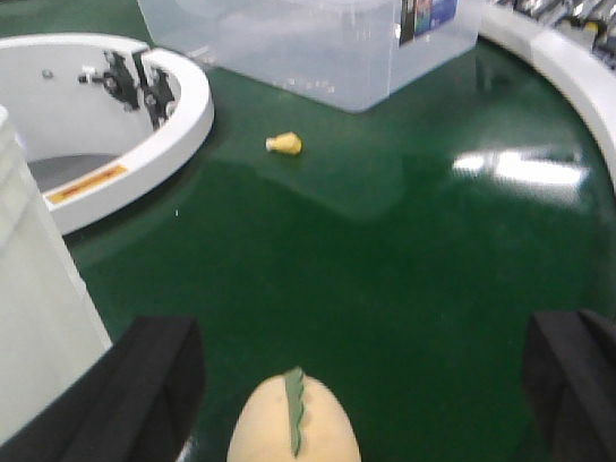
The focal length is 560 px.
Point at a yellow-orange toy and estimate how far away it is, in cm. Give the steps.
Location: (285, 144)
Endpoints: (265, 143), (301, 143)
Apparent span = 301 - 265 = 36 px
Physical span ~ 4.8 cm
Distance = focal length * physical span / apparent span = 560 * 4.8 / 36 = 74.7 cm
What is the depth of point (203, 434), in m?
0.397
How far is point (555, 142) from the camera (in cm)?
68.3
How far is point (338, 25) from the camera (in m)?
0.718
